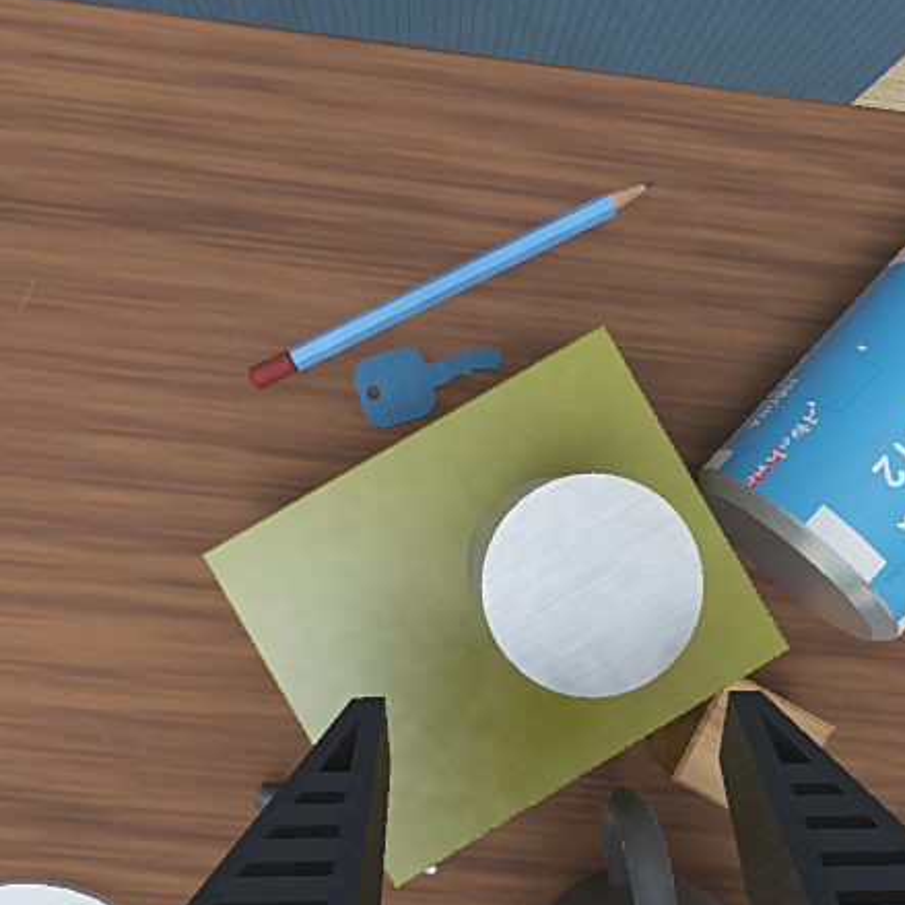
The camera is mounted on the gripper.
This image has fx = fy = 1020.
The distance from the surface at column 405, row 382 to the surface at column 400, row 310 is 21mm.
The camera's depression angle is 87 degrees.
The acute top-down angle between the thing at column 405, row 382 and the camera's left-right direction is 17 degrees.
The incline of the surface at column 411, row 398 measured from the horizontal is 0 degrees.
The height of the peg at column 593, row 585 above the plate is 58mm.
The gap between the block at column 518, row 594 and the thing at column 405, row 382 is 6mm.
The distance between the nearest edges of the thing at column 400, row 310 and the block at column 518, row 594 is 31mm.
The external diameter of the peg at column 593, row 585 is 40mm.
